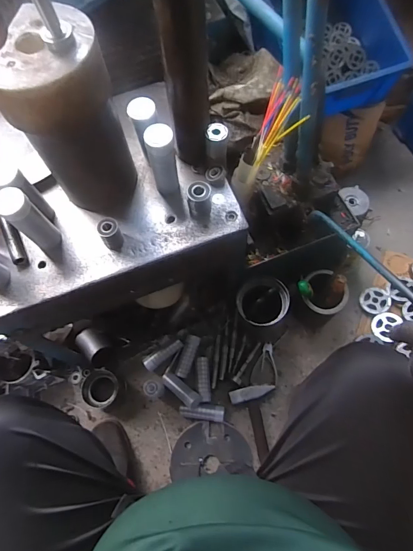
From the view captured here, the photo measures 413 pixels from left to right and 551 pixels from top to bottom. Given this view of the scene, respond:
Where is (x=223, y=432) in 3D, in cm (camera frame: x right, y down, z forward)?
(4.1, 38.8, 89.1)

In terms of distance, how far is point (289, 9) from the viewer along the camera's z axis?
49.8 centimetres

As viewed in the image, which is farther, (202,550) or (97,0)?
(97,0)

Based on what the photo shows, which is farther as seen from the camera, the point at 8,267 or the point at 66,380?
the point at 66,380

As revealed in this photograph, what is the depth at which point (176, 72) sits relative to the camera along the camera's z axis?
0.50m

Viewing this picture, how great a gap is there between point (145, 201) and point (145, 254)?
10.5 cm

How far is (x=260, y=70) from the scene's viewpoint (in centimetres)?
79.6

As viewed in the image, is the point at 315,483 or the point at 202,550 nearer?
the point at 202,550

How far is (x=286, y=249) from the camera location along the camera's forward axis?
2.606ft

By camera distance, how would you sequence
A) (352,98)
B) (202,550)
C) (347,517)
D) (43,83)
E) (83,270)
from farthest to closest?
1. (352,98)
2. (83,270)
3. (347,517)
4. (43,83)
5. (202,550)

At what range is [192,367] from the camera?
92.2 cm

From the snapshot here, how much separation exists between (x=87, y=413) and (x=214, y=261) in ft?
1.77

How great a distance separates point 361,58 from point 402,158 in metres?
0.36

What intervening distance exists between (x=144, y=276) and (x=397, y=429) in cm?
44.9

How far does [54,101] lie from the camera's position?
0.41 metres

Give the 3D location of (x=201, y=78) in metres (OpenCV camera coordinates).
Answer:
(-0.007, -0.282, 0.515)

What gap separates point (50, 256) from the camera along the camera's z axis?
0.60 meters

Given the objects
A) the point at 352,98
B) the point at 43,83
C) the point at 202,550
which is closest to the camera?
the point at 202,550

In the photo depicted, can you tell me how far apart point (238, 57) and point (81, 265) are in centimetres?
67.9

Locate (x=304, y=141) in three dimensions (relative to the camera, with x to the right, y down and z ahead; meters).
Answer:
(0.172, -0.236, 0.633)

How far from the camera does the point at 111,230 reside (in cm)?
56.4

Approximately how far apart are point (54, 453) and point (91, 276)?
0.26 m

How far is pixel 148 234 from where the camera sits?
1.987 feet
